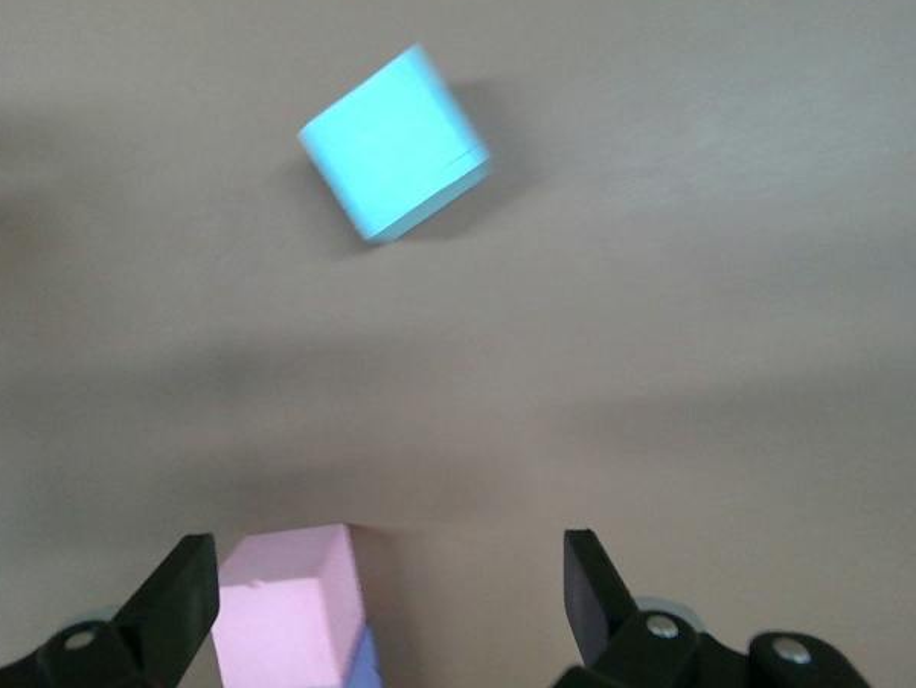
(1) My fingers need to get to the pink block near (288, 604). Left or right, up or down, forward or back, by how much each?
Solution: Looks like 5 centimeters to the left, 8 centimeters down and 10 centimeters forward.
(2) For the gripper to line up with the light blue block near (397, 142), what vertical move in the gripper frame is needed?
Solution: You need 13 centimeters up.
(3) Question for the scene: gripper goes 6 centimeters ahead in its facing direction — is the light blue block near (397, 142) still beyond it? Return a boolean.
Solution: true
